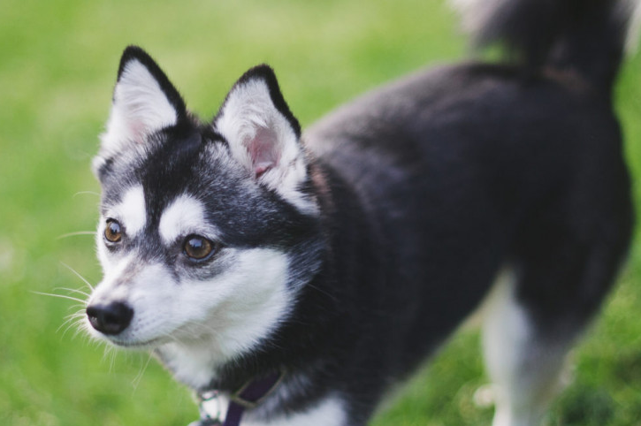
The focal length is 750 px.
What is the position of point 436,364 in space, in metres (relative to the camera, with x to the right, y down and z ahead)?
(0.53, 0.70, 3.43)

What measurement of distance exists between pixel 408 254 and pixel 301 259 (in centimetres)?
40

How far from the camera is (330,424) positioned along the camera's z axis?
2.11 m

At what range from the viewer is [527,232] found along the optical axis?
8.50ft

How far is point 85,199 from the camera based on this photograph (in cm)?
469

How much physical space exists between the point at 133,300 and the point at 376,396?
2.89 feet

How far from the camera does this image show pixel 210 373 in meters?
2.10

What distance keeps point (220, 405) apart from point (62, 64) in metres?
4.89

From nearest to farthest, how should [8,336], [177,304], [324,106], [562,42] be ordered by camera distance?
[177,304], [562,42], [8,336], [324,106]

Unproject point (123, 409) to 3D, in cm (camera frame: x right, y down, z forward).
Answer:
(-86, 86, 321)

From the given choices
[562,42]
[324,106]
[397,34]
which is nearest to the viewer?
[562,42]

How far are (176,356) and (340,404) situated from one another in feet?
1.63

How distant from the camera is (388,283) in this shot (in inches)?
87.3

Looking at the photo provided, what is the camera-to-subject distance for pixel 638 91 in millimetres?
4934

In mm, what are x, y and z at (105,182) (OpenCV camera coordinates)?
(-635, -88, 2211)

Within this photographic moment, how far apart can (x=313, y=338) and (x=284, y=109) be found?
25.2 inches

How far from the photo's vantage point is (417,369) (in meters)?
2.55

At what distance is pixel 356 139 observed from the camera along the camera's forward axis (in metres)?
2.41

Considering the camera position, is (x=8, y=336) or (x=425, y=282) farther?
(x=8, y=336)

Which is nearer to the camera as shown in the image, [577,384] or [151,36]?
[577,384]

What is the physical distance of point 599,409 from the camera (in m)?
3.00

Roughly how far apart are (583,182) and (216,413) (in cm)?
145
